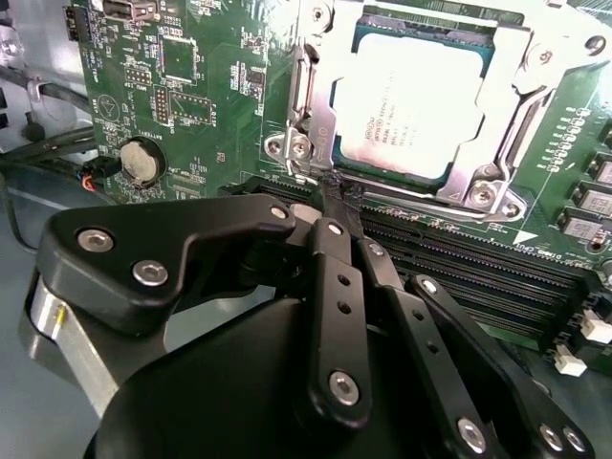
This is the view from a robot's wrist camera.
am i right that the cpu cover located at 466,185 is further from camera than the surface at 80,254 Yes.
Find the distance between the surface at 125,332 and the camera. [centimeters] 6.8
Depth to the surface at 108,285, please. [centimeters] 6.5
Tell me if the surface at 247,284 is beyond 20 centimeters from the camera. No.
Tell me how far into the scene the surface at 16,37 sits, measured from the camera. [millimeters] 189
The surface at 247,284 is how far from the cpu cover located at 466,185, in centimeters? 8.3
